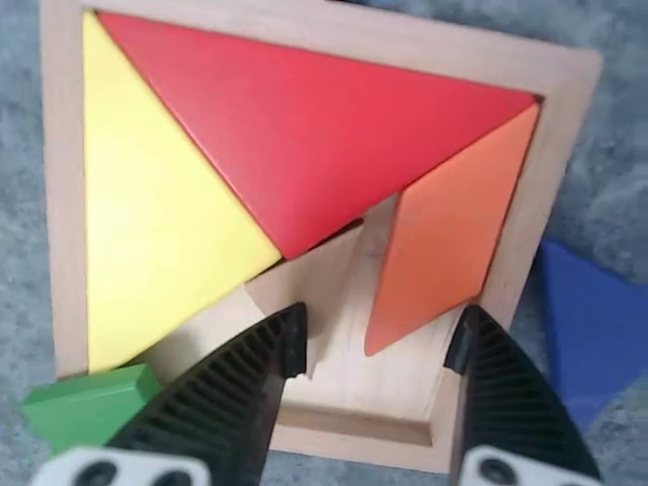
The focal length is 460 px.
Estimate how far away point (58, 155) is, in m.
0.11
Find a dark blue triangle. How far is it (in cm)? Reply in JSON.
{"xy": [592, 324], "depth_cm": 12.6}
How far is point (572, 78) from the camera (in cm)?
10.4
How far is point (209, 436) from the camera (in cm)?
8.1
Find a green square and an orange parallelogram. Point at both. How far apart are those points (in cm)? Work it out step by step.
Green square: pixel (86, 404), depth: about 12.8 cm
Orange parallelogram: pixel (446, 228), depth: about 11.9 cm
Gap in the image plane: about 11.0 cm
Depth gap = 12.8 - 11.9 = 0.9 cm
Total distance = sqrt(gap in the image plane^2 + depth gap^2) = sqrt(11.0^2 + 0.9^2) = 11.0 cm
